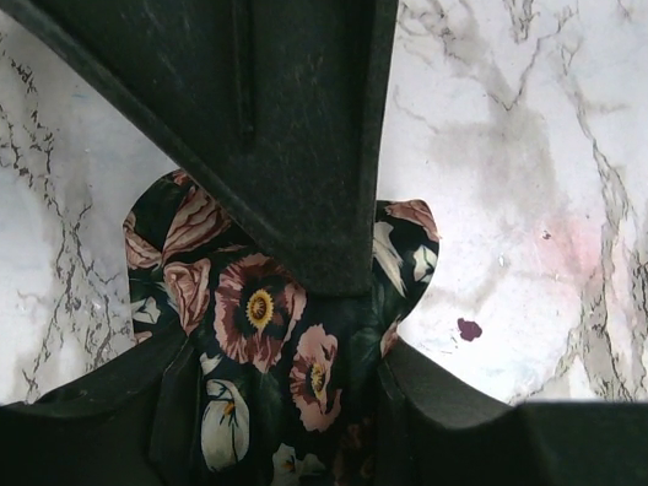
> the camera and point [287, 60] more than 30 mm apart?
yep
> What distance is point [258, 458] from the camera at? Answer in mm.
94
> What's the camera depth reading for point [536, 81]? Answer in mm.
198
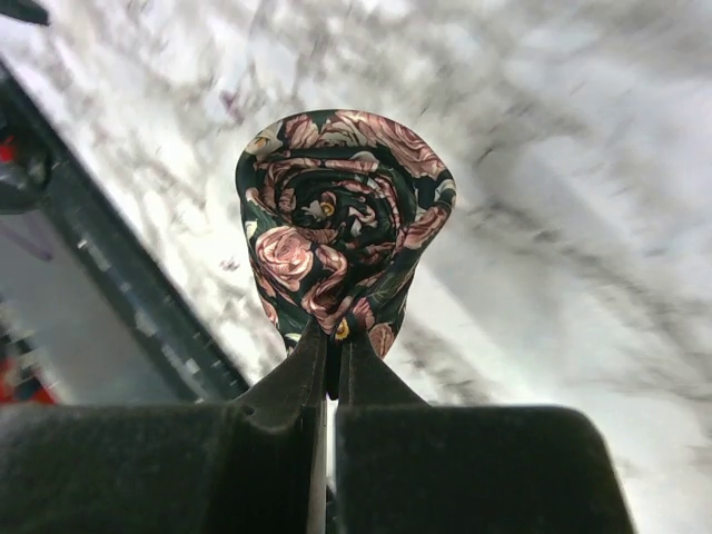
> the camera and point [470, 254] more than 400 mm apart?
nope
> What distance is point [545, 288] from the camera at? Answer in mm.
230
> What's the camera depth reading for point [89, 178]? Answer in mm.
470
